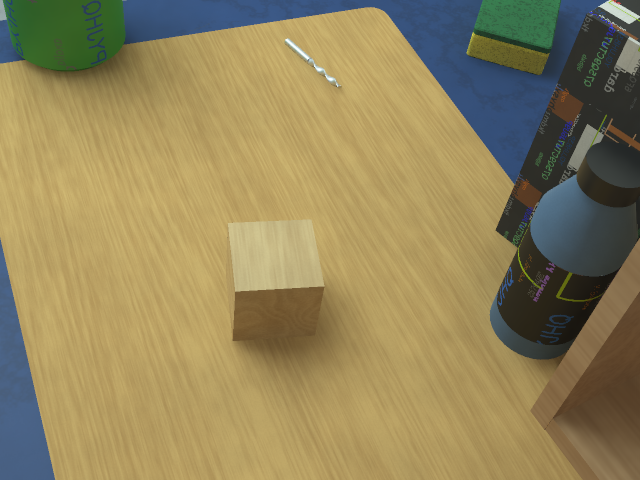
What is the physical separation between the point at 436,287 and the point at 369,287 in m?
0.040

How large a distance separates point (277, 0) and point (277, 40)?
5.3 cm

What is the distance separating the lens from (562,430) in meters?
0.414

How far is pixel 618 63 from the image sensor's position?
0.392 metres

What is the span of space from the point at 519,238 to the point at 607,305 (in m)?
0.149

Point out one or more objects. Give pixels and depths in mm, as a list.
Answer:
- bottle (569, 254): 390 mm
- block (273, 279): 413 mm

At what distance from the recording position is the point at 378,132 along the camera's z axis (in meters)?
0.561

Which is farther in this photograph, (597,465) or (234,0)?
(234,0)

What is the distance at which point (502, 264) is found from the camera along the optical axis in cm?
49.7

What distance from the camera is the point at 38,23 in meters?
0.529

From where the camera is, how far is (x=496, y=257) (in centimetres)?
50.0

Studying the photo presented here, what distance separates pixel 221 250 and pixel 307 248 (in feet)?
0.236

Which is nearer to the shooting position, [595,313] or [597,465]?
[595,313]

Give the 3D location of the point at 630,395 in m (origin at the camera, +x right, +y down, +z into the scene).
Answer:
(0.164, 0.082, 0.432)

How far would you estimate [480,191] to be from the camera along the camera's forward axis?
535mm

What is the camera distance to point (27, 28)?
0.536 m

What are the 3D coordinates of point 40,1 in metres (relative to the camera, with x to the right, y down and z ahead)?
(-0.176, -0.150, 0.516)

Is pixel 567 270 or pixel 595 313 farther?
pixel 567 270
